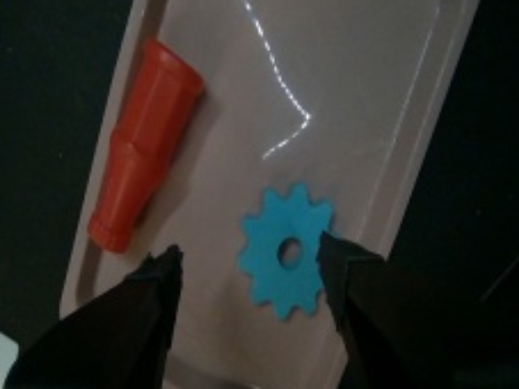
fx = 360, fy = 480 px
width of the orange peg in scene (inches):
1.1
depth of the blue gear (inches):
7.5
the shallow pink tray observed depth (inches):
7.1
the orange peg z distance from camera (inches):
6.1
